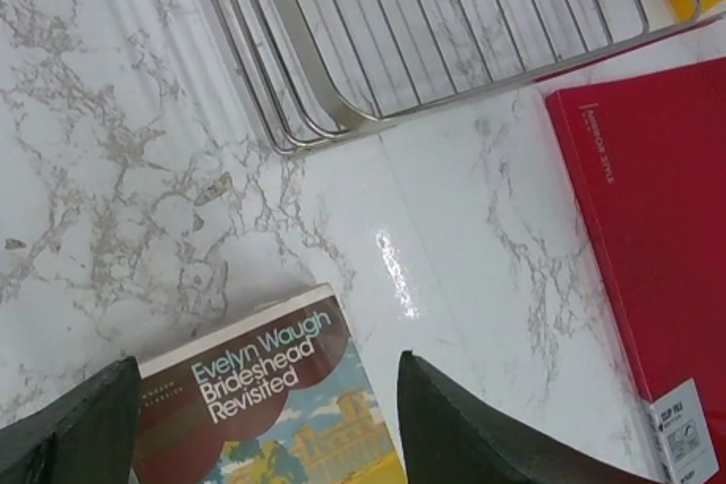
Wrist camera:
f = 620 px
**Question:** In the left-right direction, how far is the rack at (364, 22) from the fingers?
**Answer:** right by 5.9 centimetres

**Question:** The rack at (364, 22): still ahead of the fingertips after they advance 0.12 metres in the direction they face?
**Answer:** yes

